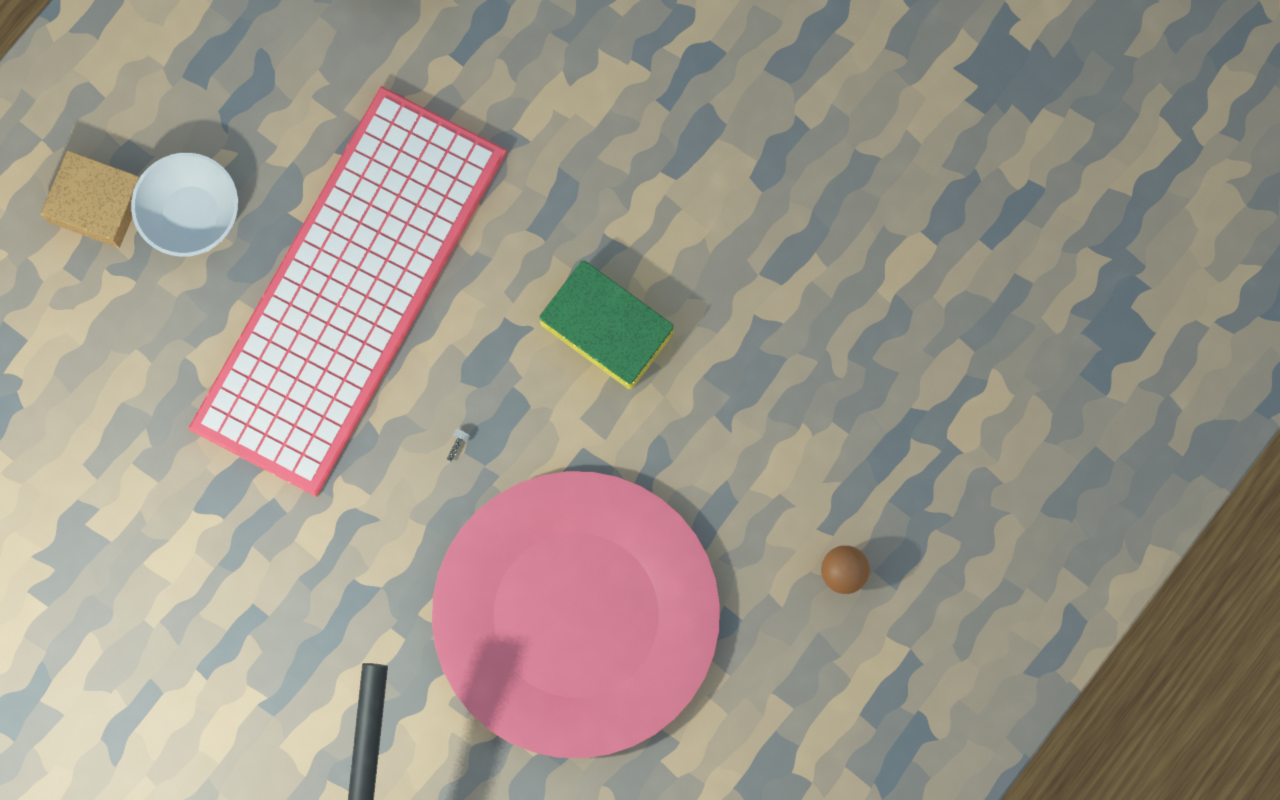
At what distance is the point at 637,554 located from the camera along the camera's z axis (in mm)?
2546

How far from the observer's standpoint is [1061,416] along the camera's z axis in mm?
2571

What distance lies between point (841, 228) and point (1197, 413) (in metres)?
0.359

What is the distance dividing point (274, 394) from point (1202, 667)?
1.307 m

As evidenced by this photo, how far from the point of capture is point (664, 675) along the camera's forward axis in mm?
2520

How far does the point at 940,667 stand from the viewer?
8.302 ft

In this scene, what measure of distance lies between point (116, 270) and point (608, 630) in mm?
553

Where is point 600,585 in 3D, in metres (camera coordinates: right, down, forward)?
(-0.035, 0.164, 2.542)

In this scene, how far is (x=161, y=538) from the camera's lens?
8.388ft

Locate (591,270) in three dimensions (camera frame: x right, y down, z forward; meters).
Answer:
(-0.043, -0.116, 2.567)

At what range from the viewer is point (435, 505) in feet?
8.400

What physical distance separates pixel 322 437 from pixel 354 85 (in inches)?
13.03

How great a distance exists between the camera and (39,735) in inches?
99.43

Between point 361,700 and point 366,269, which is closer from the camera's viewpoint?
point 361,700

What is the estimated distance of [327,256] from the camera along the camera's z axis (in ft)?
8.482

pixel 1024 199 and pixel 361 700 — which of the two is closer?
pixel 361 700
